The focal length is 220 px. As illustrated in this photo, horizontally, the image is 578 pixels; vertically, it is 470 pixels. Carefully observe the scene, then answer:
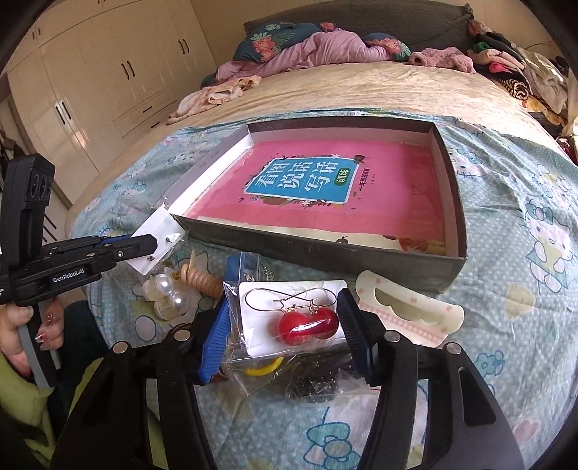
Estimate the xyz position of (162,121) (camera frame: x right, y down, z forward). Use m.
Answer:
(-1.341, -1.244, 1.867)

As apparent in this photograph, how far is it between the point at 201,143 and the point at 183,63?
95.65 inches

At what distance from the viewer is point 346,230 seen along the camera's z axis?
181 mm

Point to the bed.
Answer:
[505, 325]

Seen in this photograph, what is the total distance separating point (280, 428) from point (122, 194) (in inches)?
21.95

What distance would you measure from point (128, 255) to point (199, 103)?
1.04 m

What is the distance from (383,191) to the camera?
0.655 ft

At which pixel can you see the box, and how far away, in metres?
(453,202), 0.138 metres

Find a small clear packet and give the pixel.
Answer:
[164, 240]

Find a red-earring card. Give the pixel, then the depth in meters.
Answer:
(292, 317), 0.107 meters

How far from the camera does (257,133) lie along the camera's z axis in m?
0.35

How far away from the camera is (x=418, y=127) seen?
23.0 centimetres

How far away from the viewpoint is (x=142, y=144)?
82.6 cm

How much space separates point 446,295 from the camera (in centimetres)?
12.3

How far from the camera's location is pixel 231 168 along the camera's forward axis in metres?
0.32

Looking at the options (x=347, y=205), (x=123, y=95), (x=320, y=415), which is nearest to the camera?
(x=320, y=415)

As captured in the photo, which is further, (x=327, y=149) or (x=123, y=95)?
(x=123, y=95)

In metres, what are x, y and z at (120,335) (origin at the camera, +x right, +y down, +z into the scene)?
(-0.187, 0.110, 0.178)

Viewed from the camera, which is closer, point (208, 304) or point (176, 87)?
point (208, 304)

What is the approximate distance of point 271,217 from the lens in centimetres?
21.6

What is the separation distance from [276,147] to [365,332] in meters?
0.31
